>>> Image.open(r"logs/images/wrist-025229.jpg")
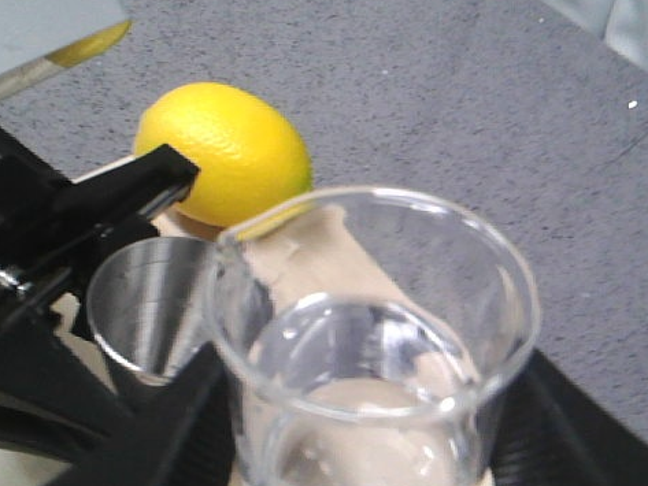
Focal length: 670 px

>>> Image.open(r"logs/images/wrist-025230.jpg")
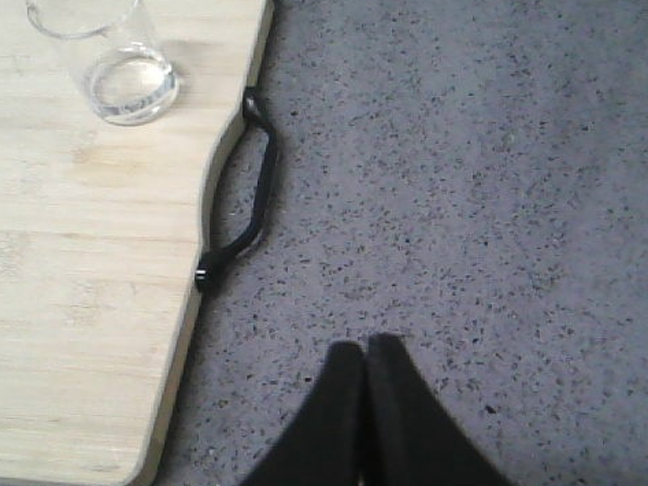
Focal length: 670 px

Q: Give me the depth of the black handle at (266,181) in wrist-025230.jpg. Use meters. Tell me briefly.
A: Roughly 0.315m.
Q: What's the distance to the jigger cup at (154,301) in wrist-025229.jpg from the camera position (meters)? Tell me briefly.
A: About 0.195m.
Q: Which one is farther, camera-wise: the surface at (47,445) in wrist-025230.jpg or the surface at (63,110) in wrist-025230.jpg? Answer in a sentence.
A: The surface at (63,110) in wrist-025230.jpg is deeper.
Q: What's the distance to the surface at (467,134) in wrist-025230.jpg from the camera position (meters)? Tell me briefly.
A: 0.328m or so.
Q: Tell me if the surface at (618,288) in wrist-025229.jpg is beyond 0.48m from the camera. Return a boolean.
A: False
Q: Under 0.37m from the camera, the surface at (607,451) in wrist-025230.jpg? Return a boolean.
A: True
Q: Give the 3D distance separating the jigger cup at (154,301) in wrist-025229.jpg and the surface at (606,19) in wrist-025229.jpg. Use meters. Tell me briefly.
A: About 0.490m.
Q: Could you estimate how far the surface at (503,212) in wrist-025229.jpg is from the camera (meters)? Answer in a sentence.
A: It's roughly 0.404m from the lens.
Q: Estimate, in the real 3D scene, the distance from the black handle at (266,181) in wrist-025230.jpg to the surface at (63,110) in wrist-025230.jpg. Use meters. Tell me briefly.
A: Roughly 0.113m in a straight line.
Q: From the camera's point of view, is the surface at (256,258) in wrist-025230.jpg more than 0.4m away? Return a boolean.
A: False
